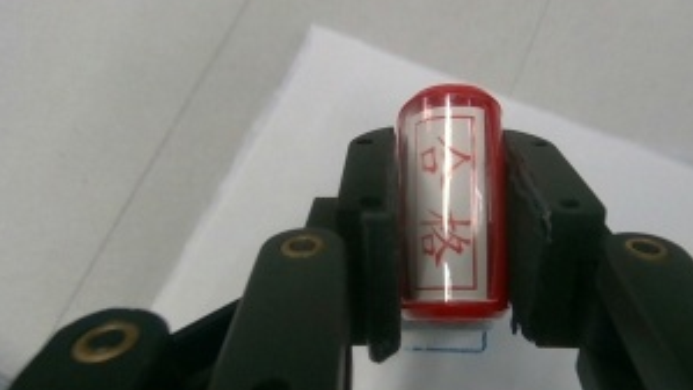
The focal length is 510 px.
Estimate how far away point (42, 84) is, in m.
0.159
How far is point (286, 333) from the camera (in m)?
0.061
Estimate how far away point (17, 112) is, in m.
0.157
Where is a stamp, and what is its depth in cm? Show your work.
Pixel: (453, 205)
Endpoints: (448, 84), (454, 319)
Size in pixels = sqrt((454 - 448)^2 + (319 - 84)^2) = 235 px
Actual size: about 4.8 cm
Depth = focal length * actual size / size in pixels = 510 * 4.8 / 235 = 10.4 cm
